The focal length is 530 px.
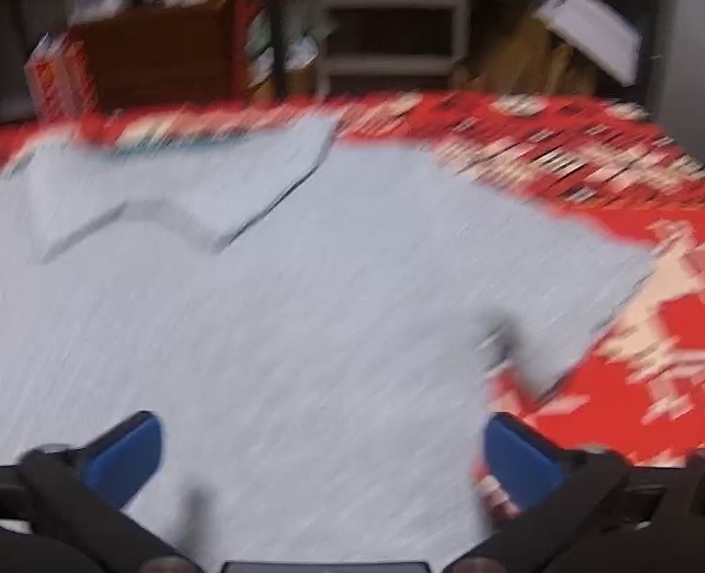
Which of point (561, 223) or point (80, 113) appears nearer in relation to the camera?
point (561, 223)

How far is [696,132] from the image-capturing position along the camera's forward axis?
1.170 m

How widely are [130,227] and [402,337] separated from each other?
0.202 meters

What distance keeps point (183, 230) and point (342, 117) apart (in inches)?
8.66

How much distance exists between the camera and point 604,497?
7.2 centimetres

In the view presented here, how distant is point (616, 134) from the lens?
1.450ft

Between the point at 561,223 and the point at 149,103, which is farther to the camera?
the point at 149,103

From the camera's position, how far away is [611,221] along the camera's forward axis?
32.9cm

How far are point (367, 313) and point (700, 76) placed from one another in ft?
4.338

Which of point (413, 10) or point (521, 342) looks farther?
point (413, 10)

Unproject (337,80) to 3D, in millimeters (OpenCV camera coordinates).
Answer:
(-41, -643, 1568)

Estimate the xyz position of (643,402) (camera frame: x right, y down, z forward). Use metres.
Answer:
(0.135, 0.053, 0.214)

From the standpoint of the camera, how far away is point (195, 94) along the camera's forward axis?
1418 millimetres

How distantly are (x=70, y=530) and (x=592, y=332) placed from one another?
9.44 inches

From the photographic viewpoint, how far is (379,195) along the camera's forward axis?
0.350m

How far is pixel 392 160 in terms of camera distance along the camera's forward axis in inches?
15.22

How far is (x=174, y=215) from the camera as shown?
34.1 cm
